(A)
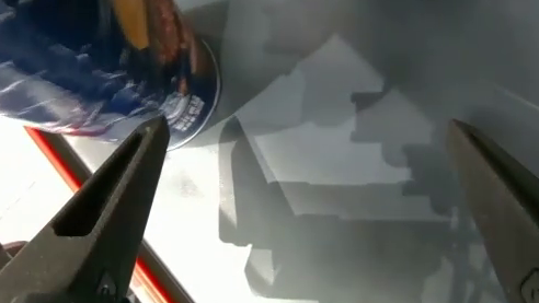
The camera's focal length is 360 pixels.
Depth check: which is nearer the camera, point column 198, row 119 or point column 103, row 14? point column 103, row 14
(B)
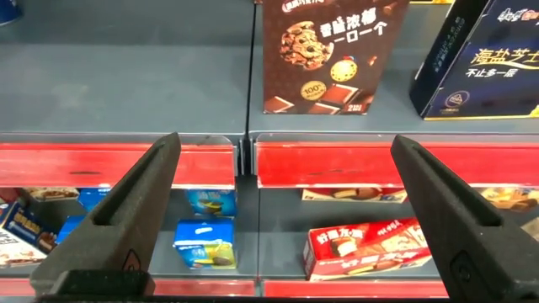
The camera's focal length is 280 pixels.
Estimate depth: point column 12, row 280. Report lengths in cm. 53.2 centimetres
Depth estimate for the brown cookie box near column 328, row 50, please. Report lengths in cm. 19.3 centimetres
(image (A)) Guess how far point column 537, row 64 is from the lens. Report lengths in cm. 18.2 centimetres
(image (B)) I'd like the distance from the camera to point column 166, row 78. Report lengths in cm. 27.7 centimetres
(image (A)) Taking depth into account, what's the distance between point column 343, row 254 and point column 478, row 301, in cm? 6.6 centimetres
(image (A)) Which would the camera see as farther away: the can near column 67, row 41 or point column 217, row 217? point column 217, row 217
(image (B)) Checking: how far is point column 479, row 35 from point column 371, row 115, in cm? 9.0 centimetres
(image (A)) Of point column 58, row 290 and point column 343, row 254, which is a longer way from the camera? point column 343, row 254
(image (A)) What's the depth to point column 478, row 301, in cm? 16.6 centimetres
